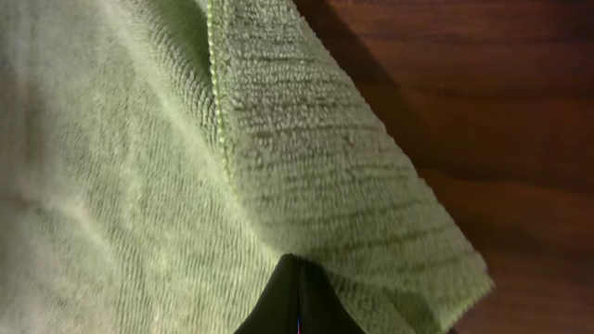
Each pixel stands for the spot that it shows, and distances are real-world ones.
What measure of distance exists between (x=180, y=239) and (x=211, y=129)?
1.93 inches

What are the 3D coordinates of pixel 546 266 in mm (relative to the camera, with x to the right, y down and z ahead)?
(79, 32, 93)

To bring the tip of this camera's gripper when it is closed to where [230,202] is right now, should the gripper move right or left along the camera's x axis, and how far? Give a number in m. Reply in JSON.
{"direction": "left", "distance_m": 0.025}

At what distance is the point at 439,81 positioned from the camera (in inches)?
3.90

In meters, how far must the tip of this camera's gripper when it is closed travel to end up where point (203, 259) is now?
0.046

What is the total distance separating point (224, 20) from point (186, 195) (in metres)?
0.069

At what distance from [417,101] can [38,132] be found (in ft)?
0.582

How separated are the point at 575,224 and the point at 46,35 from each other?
0.229 meters

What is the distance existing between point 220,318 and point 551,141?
132 mm

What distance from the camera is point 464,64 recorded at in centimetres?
9.7

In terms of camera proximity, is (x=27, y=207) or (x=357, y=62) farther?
(x=27, y=207)

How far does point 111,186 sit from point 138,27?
7.1cm

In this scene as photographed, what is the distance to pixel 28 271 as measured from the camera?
15.5 cm

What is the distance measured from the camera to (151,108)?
13.0 centimetres

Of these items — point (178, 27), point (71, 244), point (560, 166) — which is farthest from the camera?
point (71, 244)

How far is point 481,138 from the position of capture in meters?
0.097

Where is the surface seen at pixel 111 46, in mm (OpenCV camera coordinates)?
(-83, -54, 136)

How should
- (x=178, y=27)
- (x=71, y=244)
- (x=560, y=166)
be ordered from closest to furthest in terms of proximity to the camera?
1. (x=560, y=166)
2. (x=178, y=27)
3. (x=71, y=244)

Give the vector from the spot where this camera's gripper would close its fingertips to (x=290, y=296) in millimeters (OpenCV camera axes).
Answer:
(-1, -6, -28)

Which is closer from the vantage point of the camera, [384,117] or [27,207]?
[384,117]

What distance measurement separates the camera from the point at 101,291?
140mm

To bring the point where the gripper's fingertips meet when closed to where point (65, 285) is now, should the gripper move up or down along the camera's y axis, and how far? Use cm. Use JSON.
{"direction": "down", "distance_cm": 2.4}

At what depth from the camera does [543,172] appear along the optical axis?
92 millimetres

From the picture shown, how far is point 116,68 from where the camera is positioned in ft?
0.446

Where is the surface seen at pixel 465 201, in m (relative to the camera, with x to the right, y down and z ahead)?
(0.056, 0.012, 0.099)

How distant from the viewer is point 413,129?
0.102 m

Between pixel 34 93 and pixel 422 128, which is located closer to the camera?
pixel 422 128
